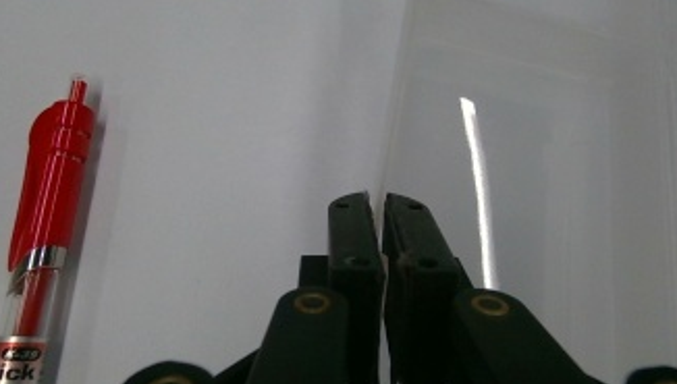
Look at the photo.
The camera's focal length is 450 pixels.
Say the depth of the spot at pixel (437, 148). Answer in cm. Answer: Approx. 10.7cm
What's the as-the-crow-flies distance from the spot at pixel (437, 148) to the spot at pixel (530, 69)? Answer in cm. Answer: Approx. 3.9cm
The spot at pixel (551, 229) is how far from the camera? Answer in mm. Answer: Approx. 102mm
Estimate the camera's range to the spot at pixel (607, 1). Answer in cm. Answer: Approx. 14.2cm
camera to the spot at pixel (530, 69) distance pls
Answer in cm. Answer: Approx. 12.3cm
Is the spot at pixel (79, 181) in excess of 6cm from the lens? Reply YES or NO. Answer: YES
